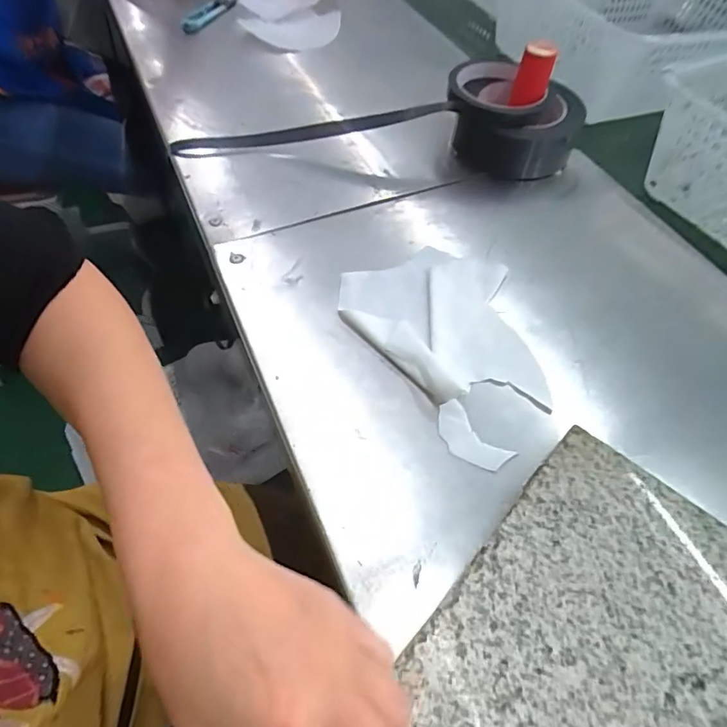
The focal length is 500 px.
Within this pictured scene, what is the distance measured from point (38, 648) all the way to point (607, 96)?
75.0 cm

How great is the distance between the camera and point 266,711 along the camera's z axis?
0.167m

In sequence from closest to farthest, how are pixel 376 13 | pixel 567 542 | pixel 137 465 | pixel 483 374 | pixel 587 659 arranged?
1. pixel 137 465
2. pixel 587 659
3. pixel 567 542
4. pixel 483 374
5. pixel 376 13

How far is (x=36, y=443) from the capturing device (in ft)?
1.791

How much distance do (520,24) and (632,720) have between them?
1.044m

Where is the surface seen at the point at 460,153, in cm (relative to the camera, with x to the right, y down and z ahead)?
(10.2, -22.0, 52.0)

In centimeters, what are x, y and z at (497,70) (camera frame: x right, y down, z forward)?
(14.0, -30.6, 51.7)

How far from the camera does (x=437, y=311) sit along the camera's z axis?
38.9 centimetres

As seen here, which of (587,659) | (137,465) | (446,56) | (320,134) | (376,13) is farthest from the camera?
(376,13)

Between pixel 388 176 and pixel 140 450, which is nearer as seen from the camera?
pixel 140 450

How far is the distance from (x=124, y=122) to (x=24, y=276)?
2.621ft

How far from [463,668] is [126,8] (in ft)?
3.123

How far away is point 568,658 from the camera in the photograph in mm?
243

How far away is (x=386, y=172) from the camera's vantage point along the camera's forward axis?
502 mm

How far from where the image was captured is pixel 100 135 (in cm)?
87.2

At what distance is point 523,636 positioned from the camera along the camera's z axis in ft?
0.814

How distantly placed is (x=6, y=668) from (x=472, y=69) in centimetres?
59.9

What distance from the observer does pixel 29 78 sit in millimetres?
793

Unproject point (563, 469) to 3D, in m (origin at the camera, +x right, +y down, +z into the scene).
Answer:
(0.121, 0.064, 0.300)

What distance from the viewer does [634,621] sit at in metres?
0.253

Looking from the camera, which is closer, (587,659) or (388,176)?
(587,659)

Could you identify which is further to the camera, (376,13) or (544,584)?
(376,13)

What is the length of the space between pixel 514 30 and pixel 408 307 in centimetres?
81.9
